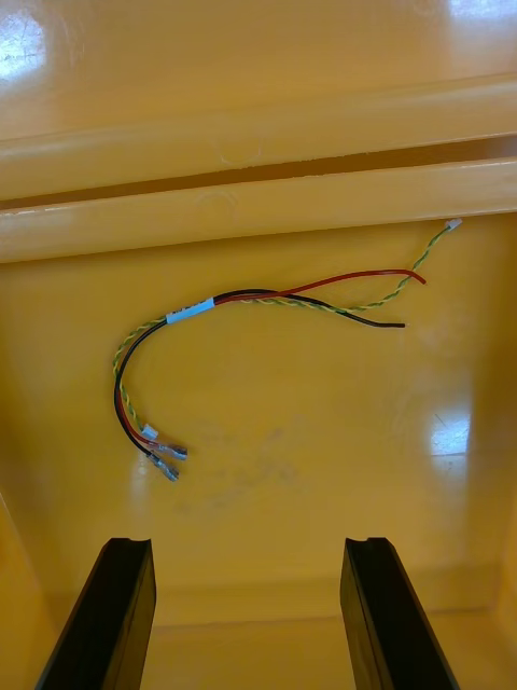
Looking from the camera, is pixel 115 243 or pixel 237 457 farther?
pixel 237 457

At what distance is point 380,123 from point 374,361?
122 millimetres

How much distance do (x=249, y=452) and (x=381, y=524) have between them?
0.097 metres

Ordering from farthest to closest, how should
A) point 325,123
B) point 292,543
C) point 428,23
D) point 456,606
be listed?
point 456,606 > point 292,543 > point 428,23 > point 325,123

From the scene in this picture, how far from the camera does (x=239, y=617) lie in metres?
0.289

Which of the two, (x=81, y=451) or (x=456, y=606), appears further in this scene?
(x=456, y=606)

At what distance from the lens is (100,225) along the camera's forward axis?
0.408 feet

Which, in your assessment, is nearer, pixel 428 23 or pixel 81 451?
pixel 428 23

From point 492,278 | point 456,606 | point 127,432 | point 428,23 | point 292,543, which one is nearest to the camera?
point 428,23

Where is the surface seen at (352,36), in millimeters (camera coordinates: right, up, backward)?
(39, 116, -159)

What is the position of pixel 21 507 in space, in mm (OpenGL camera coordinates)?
(-135, -96, -250)

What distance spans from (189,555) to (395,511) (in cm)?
13.0

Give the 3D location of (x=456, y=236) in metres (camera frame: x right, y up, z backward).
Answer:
(0.092, 0.048, -0.188)

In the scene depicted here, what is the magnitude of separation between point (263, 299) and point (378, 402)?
0.275 feet

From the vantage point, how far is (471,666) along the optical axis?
0.870ft

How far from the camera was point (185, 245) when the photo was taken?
189 millimetres

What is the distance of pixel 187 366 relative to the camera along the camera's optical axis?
21.3 centimetres

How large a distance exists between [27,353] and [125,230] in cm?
11.8

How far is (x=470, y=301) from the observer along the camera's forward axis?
0.656ft

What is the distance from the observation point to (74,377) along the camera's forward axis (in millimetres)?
215

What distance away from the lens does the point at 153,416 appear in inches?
8.82

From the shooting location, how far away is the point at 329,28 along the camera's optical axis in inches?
6.21

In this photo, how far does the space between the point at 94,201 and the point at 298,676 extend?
0.300m
